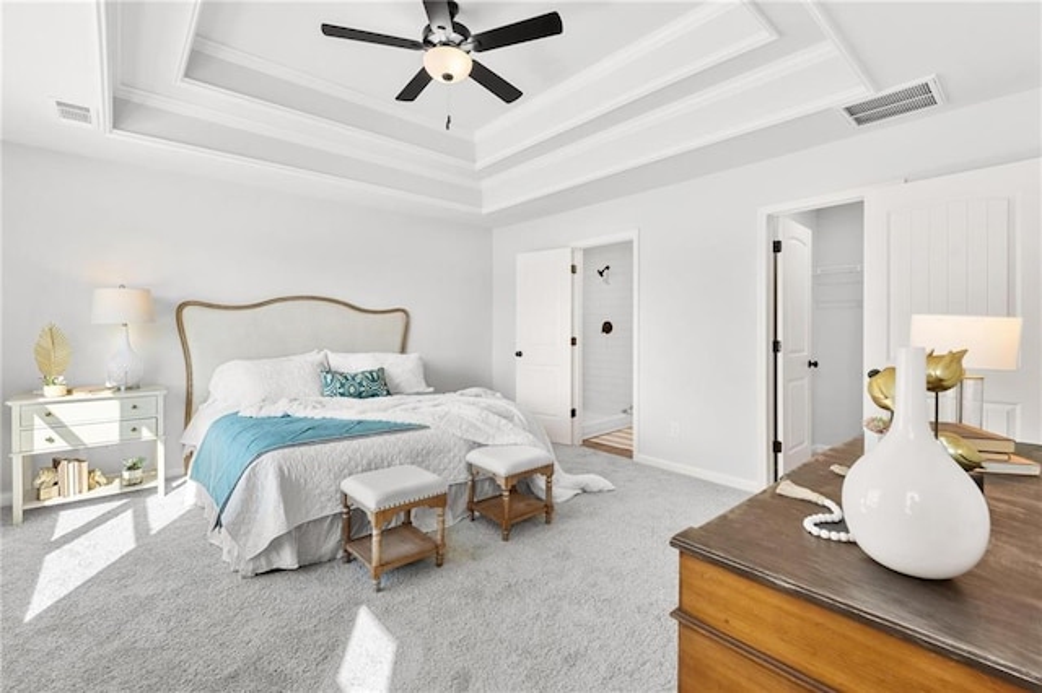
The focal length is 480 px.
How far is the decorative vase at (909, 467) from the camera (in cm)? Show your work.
Edge pixels: (898, 352), (983, 557)
Physical size ~ 34.1 cm
Size in pixels = sqrt((983 - 898)**2 + (557 - 352)**2) = 222 px
Depth = focal length * physical size / size in pixels = 480 * 34.1 / 222 = 73.7 cm
